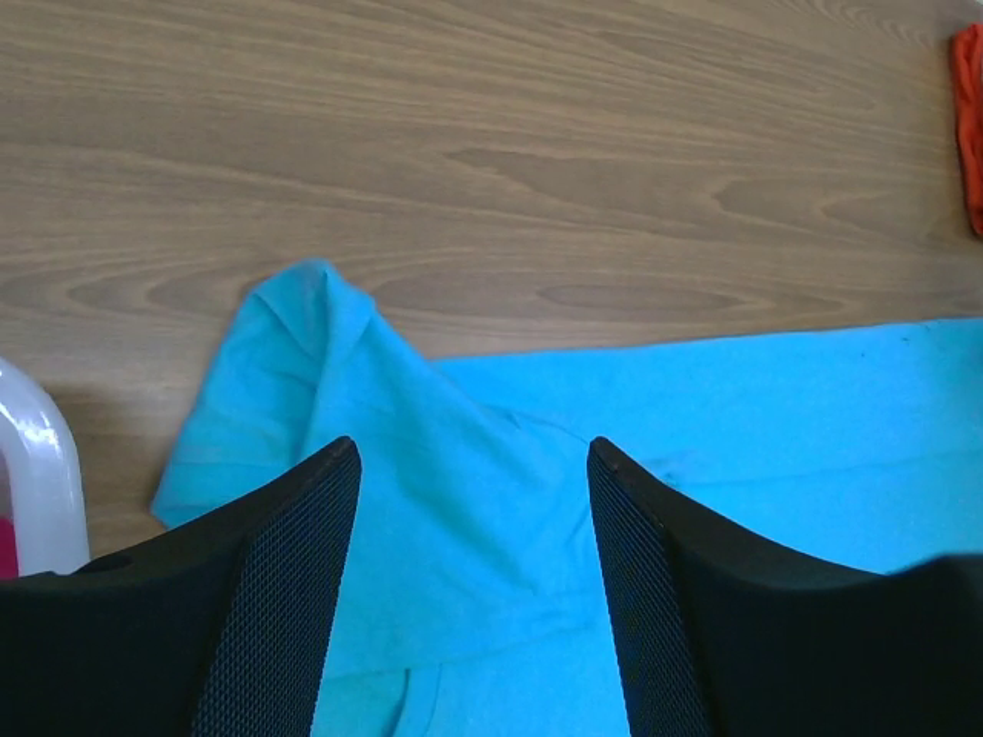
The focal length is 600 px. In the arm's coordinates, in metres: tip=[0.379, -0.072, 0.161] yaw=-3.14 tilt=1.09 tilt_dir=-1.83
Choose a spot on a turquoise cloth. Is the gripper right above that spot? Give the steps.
Turquoise cloth: pixel (834, 441)
Spot straight below the gripper: (347, 460)
Error right in the picture ≈ 0.339 m
Error up in the picture ≈ 0.014 m
Picture right, in the arm's axes = (cos(yaw), sin(yaw)) = (cos(-3.14), sin(-3.14)) = (-1.000, -0.002)
Picture up, in the arm's axes = (-sin(yaw), cos(yaw)) = (0.002, -1.000)
Move = error right · picture right + error up · picture up = 0.339 · (-1.000, -0.002) + 0.014 · (0.002, -1.000) = (-0.339, -0.015) m
Target = tip + move = (0.379, -0.072) + (-0.339, -0.015) = (0.040, -0.087) m
Distance to move = √((-0.339)² + (-0.015)²) = 0.339 m
Lined up (within 0.02 m)? 0.339 ≥ 0.02, so no
